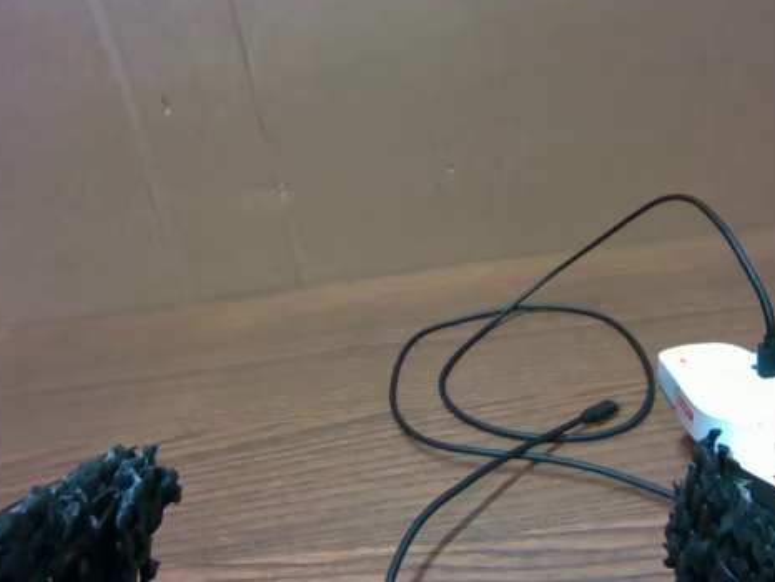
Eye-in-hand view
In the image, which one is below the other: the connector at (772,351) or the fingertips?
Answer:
the fingertips
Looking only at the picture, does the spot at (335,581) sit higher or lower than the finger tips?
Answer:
lower
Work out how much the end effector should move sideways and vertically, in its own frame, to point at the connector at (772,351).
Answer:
right by 18.3 centimetres; down by 8.0 centimetres
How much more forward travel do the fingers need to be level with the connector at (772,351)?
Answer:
approximately 17.1 centimetres
